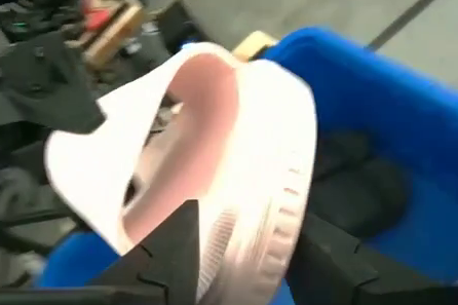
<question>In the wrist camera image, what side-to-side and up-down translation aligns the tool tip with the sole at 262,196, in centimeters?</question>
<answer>Right 0.2 centimeters / up 1.4 centimeters.</answer>
